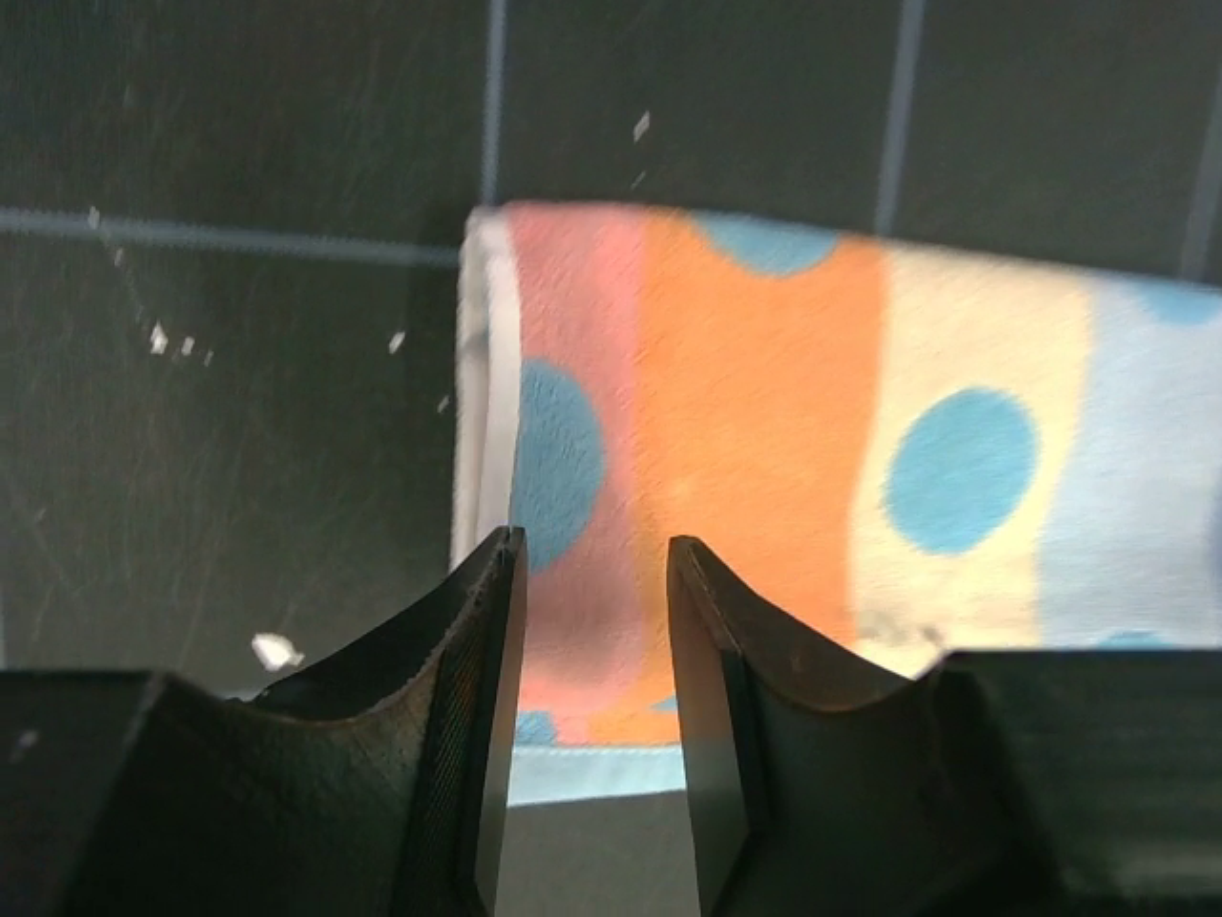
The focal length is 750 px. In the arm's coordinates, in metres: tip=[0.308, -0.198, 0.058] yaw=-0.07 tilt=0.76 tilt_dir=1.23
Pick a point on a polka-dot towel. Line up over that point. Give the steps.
Polka-dot towel: at (940, 447)
Where the gripper would land: (577, 534)
Gap right in the image ≈ 0.095 m
Gap up in the image ≈ 0.016 m
Image right, in the arm's axes = (cos(yaw), sin(yaw)) = (cos(-0.07), sin(-0.07)) = (0.998, -0.070)
Image up, in the arm's axes = (-sin(yaw), cos(yaw)) = (0.070, 0.998)
Move = gap right * image right + gap up * image up = 0.095 * (0.998, -0.070) + 0.016 * (0.070, 0.998) = (0.096, 0.009) m
Goal = tip + move = (0.308, -0.198) + (0.096, 0.009) = (0.404, -0.189) m
Distance to move = sqrt(0.096^2 + 0.009^2) = 0.096 m
Lined up before the move (within 0.02 m)? 0.096 >= 0.02, so no
